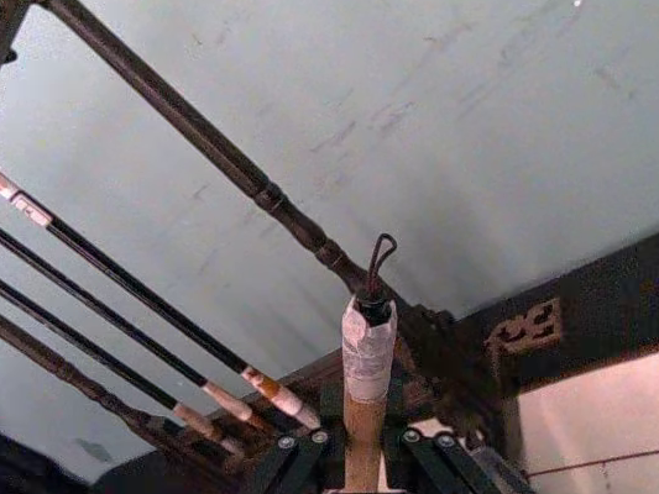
[INFO] camera proximity pixel (x=513, y=221) vs pixel (x=470, y=42): pixel (x=470, y=42)
[INFO] pixel (x=416, y=324) range from camera: 25.9 cm
[INFO] pixel (x=79, y=20) depth from viewpoint: 19.4 cm
[INFO] measured depth of pixel (x=22, y=63): 35.1 cm
[INFO] distance from pixel (x=22, y=63) to pixel (x=416, y=324): 33.2 cm
[INFO] pixel (x=215, y=393) camera distance: 32.1 cm
[INFO] pixel (x=513, y=221) → pixel (x=502, y=292) length: 7.0 cm
